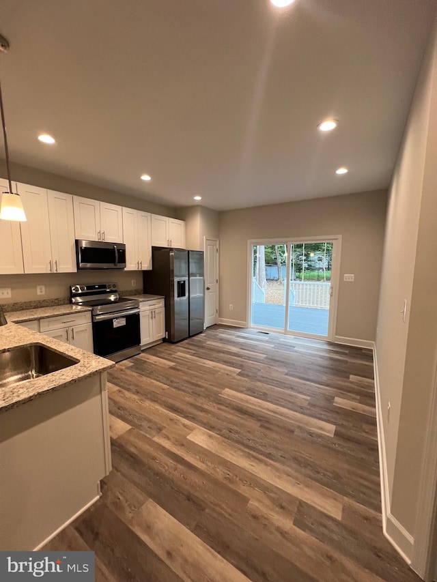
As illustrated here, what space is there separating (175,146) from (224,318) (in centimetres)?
403

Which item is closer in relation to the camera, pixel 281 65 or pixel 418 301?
pixel 418 301

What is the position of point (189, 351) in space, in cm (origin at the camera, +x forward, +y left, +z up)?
(403, 49, -103)

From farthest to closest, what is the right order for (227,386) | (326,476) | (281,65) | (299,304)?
(299,304) → (227,386) → (326,476) → (281,65)

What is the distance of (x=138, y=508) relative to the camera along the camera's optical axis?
149 cm

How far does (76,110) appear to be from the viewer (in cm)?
192

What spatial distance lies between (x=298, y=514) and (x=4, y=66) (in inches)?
131

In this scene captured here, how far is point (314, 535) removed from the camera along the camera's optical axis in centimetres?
135

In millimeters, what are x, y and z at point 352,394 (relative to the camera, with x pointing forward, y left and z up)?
(2793, -1575, -1211)

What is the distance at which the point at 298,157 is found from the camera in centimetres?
273

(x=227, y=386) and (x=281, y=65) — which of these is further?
(x=227, y=386)

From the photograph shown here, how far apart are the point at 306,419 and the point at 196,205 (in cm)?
422

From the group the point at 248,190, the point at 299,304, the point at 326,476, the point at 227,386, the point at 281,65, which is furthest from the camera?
the point at 299,304

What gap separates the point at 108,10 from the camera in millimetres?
1151

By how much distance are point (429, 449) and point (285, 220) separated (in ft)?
14.1

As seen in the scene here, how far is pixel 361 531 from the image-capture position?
1379 mm

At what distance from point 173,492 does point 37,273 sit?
2910 millimetres

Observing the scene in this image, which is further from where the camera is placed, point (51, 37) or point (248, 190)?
point (248, 190)

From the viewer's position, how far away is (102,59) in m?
1.44

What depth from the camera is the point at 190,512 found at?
147cm

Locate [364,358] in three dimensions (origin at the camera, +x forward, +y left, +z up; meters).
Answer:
(3.80, -2.33, -1.08)

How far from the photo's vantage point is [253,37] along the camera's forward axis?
1287mm

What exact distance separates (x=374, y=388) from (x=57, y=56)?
416 cm
